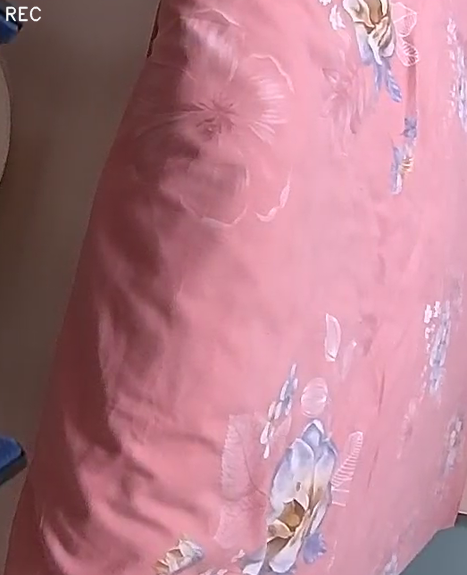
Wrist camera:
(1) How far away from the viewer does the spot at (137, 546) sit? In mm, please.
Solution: 359
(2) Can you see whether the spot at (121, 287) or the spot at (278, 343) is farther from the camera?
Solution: spot at (278, 343)
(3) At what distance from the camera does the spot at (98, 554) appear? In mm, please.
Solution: 353
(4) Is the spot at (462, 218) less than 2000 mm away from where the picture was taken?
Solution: yes
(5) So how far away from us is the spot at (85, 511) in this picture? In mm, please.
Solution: 353
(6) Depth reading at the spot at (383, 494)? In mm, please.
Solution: 932
